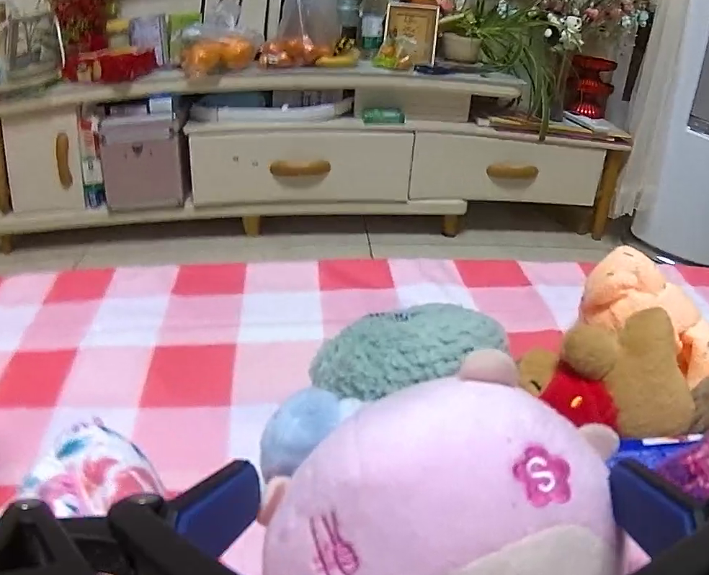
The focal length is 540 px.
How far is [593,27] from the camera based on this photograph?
123.2 centimetres

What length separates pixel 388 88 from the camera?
114.7 cm

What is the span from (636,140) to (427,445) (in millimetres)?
1389

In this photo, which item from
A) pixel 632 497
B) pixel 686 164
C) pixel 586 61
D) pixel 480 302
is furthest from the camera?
pixel 586 61

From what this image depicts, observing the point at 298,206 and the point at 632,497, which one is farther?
the point at 298,206

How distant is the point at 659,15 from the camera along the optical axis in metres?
1.093

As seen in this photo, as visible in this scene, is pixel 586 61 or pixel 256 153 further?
pixel 586 61

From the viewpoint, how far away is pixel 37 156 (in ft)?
3.730

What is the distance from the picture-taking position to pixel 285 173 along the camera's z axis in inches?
47.31

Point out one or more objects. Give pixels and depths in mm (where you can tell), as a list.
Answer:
- checked desk (81, 354): 298 mm
- small floral-print toy (88, 469): 180 mm
- teal knitted hat (406, 350): 236 mm
- orange plush (643, 296)

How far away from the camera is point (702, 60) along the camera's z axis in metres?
1.056

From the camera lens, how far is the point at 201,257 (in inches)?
48.57

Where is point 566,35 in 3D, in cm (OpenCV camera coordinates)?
(49.9, -64.4, 116.3)

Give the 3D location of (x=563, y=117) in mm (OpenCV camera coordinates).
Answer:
(544, -471, 1324)

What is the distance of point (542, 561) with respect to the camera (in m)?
0.102

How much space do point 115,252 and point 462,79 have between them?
92.1 cm

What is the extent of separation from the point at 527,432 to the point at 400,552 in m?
0.041

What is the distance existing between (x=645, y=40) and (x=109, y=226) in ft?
5.064
